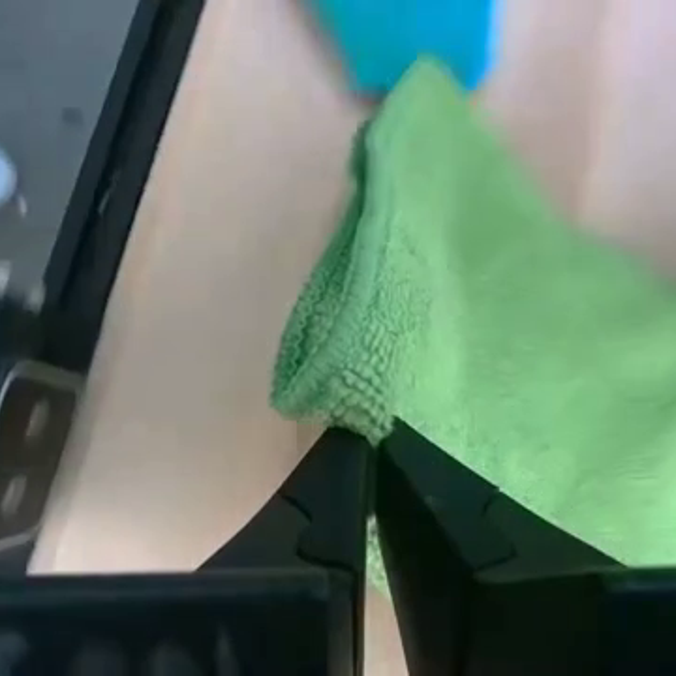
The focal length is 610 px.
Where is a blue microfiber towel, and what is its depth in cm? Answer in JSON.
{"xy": [387, 30], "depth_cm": 19.9}
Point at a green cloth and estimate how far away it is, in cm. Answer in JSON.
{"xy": [483, 327], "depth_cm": 19.4}
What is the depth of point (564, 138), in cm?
21.1
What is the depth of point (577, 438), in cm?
19.3
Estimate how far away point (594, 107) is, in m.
0.214
